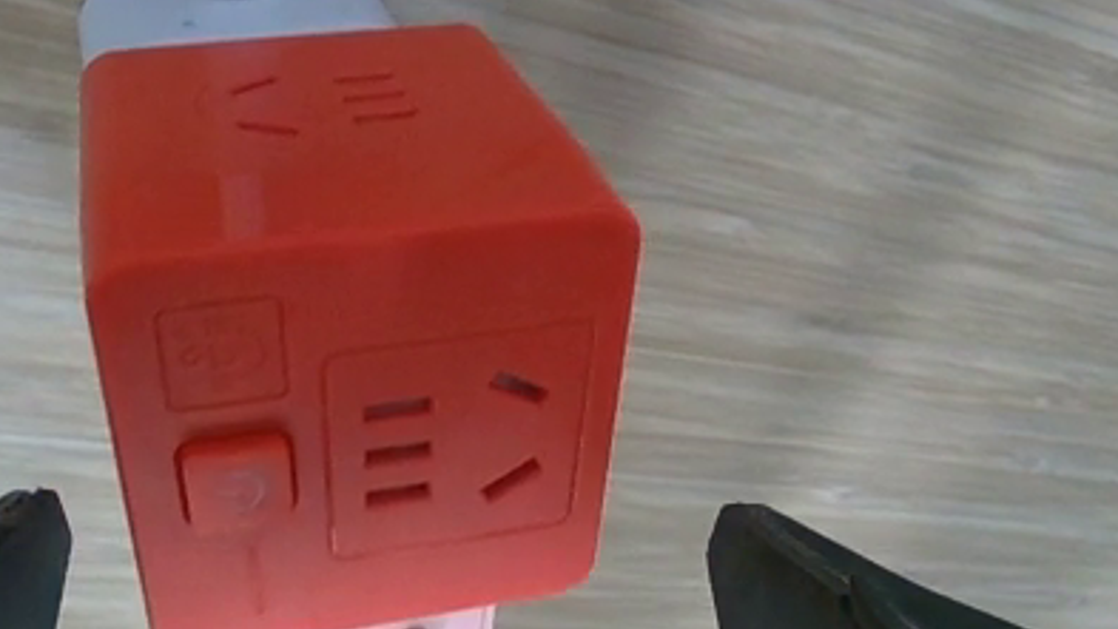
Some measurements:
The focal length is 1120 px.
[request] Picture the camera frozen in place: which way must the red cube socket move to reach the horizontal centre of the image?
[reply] right
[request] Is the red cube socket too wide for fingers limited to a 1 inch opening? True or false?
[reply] true
